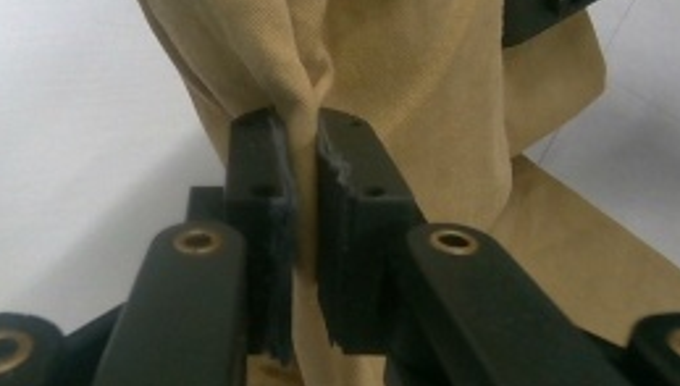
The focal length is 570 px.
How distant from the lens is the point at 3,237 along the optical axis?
15.8cm

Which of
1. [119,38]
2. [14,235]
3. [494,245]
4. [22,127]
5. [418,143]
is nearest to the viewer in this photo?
[494,245]

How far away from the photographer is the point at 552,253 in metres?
0.214

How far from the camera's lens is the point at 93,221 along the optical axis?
170 millimetres

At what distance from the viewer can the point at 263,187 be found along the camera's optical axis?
8.4cm

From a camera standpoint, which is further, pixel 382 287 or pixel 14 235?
pixel 14 235

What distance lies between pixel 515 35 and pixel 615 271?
0.106m

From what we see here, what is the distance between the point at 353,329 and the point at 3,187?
13.6cm

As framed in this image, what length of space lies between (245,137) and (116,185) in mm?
102

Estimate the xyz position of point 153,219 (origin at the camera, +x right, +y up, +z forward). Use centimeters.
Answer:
(-6.0, -0.8, 17.7)

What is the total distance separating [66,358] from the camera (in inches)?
2.31

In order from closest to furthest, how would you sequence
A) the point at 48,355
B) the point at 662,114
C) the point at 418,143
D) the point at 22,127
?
the point at 48,355
the point at 418,143
the point at 22,127
the point at 662,114

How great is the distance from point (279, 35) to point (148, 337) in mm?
57

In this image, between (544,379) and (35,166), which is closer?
(544,379)

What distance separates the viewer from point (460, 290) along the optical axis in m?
0.068

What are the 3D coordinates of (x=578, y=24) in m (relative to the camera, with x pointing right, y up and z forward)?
(0.067, 0.048, 0.175)

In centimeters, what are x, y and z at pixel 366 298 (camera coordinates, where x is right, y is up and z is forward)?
(0.4, -1.6, 8.6)

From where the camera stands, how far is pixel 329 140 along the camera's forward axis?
0.098 m

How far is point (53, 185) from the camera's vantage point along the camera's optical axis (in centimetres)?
17.3

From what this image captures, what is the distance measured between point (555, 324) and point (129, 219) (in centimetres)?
14.2

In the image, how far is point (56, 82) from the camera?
0.640ft

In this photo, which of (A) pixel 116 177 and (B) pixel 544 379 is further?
(A) pixel 116 177

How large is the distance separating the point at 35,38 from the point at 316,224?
0.548 ft
